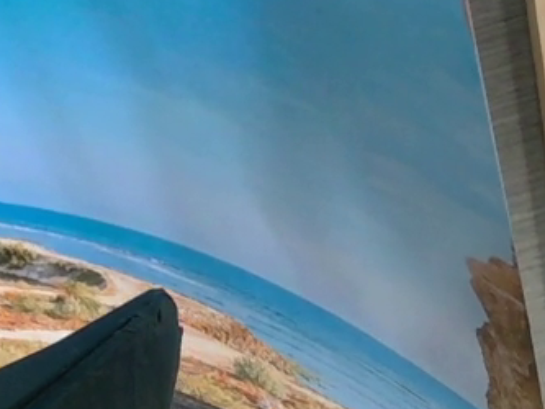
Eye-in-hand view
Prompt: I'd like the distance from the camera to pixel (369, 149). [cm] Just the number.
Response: 25.2

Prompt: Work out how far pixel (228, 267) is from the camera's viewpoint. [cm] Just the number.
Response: 27.3

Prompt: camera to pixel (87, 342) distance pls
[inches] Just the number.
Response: 4.9

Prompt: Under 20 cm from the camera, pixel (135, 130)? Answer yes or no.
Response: No

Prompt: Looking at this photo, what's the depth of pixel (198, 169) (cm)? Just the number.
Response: 26.8

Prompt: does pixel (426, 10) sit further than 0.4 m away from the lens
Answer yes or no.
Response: No

